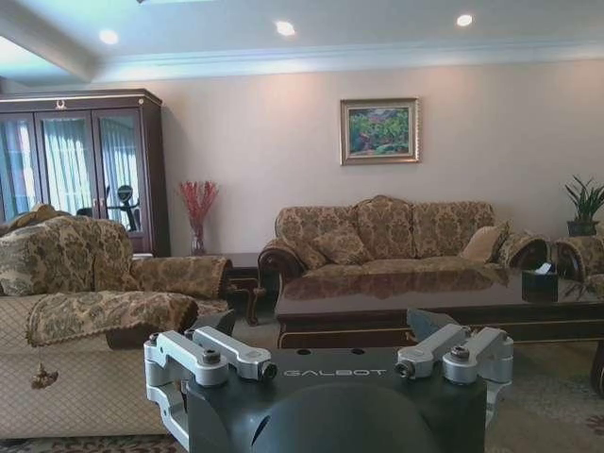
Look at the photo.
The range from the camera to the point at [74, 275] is 5.8 ft.
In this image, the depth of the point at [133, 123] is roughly 11.0 ft.
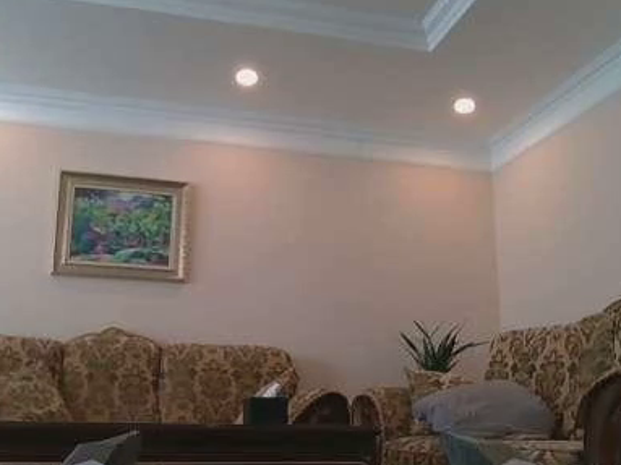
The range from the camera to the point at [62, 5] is 10.4 ft.
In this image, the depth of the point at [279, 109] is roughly 14.0 ft.
